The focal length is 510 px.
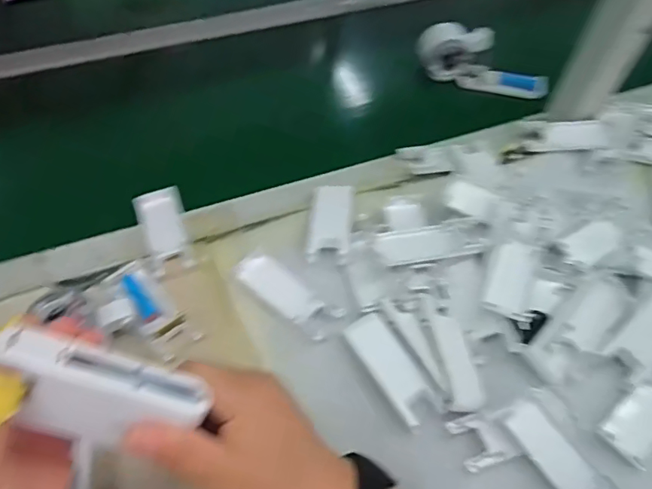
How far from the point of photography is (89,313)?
414 mm

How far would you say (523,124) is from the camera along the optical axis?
61.6cm

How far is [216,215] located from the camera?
529mm

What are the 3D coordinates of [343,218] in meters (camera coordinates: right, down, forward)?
(0.017, -0.026, 0.518)

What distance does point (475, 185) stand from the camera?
1.767ft

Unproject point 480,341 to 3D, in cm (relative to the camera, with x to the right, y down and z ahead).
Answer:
(13.3, 8.4, 45.6)

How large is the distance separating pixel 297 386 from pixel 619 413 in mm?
265

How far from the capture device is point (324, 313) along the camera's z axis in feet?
1.531

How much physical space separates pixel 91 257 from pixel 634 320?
50.3cm

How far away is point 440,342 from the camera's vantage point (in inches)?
17.68

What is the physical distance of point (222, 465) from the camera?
259 mm

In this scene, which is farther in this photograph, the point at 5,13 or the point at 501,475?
the point at 5,13

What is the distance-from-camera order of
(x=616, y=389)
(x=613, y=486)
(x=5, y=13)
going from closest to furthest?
(x=613, y=486) → (x=616, y=389) → (x=5, y=13)

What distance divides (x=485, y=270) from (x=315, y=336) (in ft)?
0.552

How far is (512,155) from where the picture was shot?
58.9cm

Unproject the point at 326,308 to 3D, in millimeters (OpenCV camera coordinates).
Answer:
(0, 58, 469)

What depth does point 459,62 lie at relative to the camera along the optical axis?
666mm

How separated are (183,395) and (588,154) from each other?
1.709 ft

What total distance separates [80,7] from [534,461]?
1.031 meters

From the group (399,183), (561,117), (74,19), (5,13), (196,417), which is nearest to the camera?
(196,417)

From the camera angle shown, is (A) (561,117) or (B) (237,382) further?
(A) (561,117)

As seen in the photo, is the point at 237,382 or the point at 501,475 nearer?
the point at 237,382

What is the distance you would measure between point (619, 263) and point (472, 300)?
14.7 centimetres
